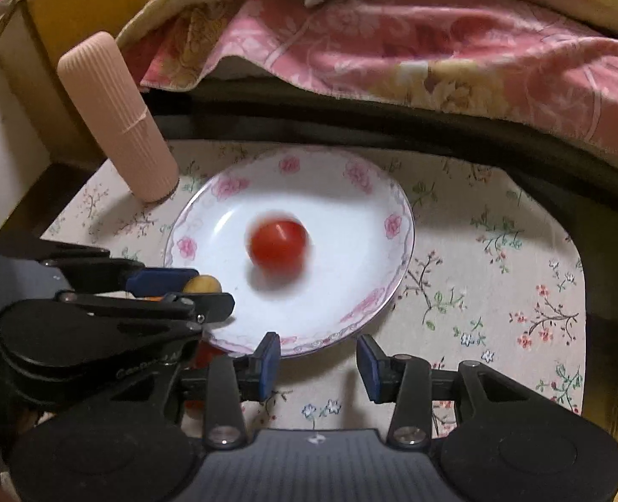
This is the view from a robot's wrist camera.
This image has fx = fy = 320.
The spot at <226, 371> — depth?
~85 mm.
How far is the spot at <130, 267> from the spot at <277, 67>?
~169 mm.
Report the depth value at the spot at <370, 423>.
~165 mm.
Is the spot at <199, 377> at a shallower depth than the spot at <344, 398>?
Yes.
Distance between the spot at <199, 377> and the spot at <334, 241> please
~168 mm.
